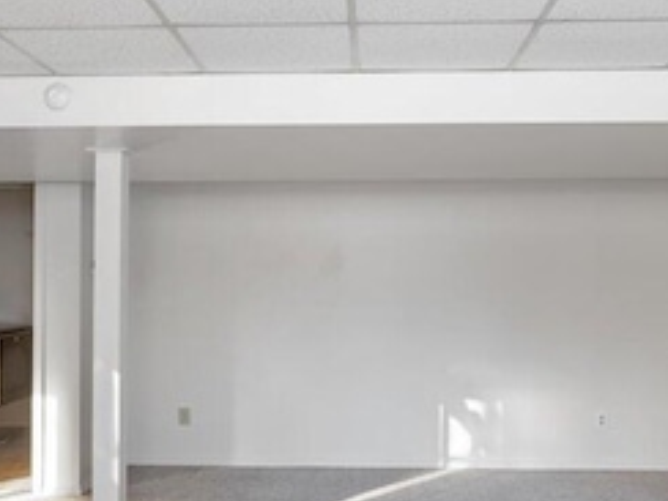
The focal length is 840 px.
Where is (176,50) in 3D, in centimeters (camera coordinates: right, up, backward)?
(-60, 76, -326)

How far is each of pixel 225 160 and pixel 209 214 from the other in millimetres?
1689

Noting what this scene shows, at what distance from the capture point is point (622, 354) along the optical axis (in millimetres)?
6086

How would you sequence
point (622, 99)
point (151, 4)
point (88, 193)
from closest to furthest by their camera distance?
point (151, 4), point (622, 99), point (88, 193)

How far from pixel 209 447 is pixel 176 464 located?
0.89 feet

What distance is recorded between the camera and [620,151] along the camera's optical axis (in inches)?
170

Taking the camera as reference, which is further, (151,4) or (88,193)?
(88,193)

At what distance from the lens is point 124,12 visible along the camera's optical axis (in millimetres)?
2801

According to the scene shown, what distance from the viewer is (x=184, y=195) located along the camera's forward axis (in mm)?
6316

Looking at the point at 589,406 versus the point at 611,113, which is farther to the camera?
the point at 589,406

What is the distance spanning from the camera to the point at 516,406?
611 cm

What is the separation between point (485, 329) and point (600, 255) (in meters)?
0.99

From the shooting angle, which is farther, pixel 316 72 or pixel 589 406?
pixel 589 406

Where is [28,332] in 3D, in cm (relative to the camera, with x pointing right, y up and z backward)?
(-281, -76, -775)

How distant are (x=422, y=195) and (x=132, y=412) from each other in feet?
8.82

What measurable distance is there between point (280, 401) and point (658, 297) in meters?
2.86

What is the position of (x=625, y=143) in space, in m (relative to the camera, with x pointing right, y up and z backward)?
(1.40, 0.51, -4.06)

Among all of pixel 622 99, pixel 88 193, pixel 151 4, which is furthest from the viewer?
pixel 88 193

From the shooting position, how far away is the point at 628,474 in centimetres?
587

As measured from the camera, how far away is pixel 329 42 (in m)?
3.15

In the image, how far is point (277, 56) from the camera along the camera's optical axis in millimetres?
3342

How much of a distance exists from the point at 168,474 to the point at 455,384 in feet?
7.07

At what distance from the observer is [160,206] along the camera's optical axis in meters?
6.31
